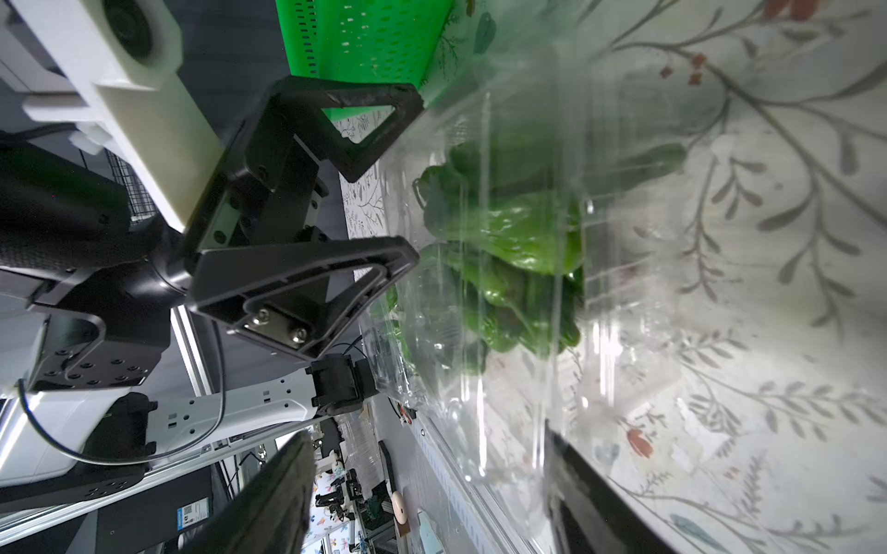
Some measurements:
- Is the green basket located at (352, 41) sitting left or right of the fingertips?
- Left.
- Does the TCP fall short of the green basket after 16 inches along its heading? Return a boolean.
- false
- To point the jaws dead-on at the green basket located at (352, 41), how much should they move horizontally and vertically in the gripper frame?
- Left by 2.1 inches, up by 4.8 inches.
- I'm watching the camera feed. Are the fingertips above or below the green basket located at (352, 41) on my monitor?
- Below.
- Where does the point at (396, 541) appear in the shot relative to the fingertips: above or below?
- Below.
